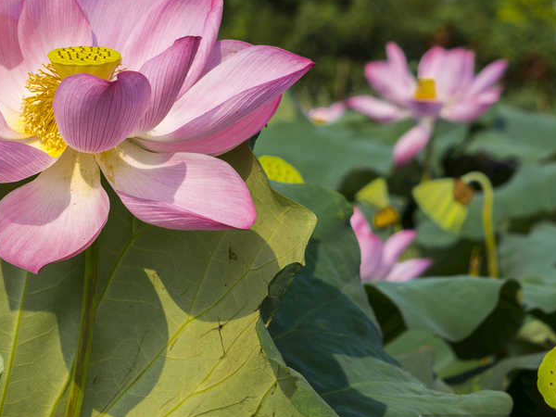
Which is closer to the camera if you compare the large green lotus leaf at (353,342) and the pink petal at (231,93)? Answer: pink petal
How much is the distance from the pink petal at (231,93) to the green stem at (82,346) in inches? Answer: 5.5
please estimate depth for the pink lotus flower at (85,108)
Give it in inches. Answer: 13.8
